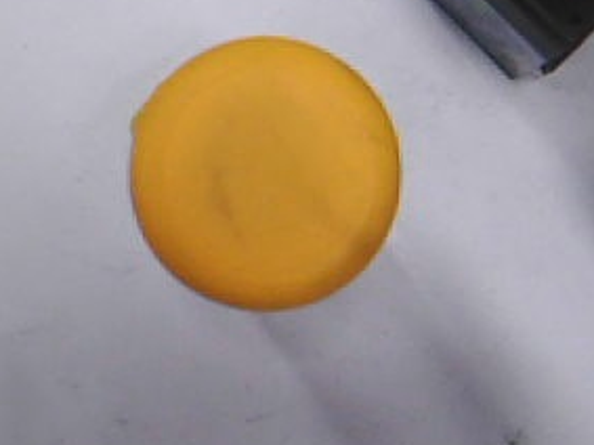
<question>The surface at column 422, row 5 and the surface at column 141, row 200: distance?</question>
<answer>Somewhere around 0.100 m.</answer>
<question>How far away does the surface at column 231, row 299 sit from the point where this was shot?</question>
<answer>That's 0.142 m.</answer>
<question>Which is farther out, the surface at column 565, row 359 or the surface at column 141, row 200?</question>
<answer>The surface at column 565, row 359 is the more distant one.</answer>
<question>Depth reading at the surface at column 446, row 370?</question>
<answer>About 0.215 m.</answer>
<question>How far away from the viewer does the surface at column 536, row 366 sit?</question>
<answer>Somewhere near 0.216 m.</answer>
<question>Along the viewing direction, how far away is the surface at column 422, row 5?</question>
<answer>Roughly 0.217 m from the viewpoint.</answer>
<question>Find the depth of the surface at column 534, row 433.</question>
<answer>I'd estimate 0.216 m.</answer>
<question>How long would a straight line from the surface at column 231, row 299 to the surface at column 536, row 366 be?</question>
<answer>I get 0.095 m.</answer>
